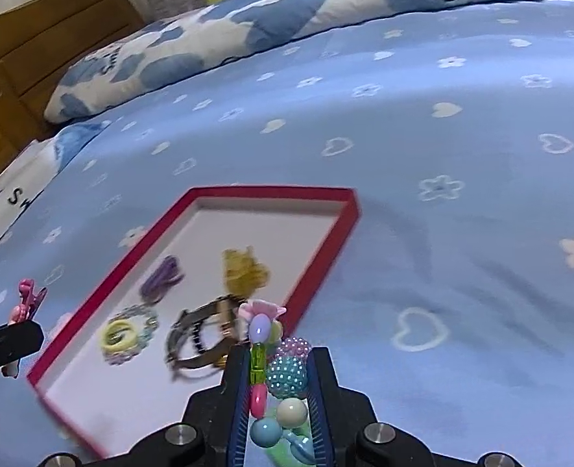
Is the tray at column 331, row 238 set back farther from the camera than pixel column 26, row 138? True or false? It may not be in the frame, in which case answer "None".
false

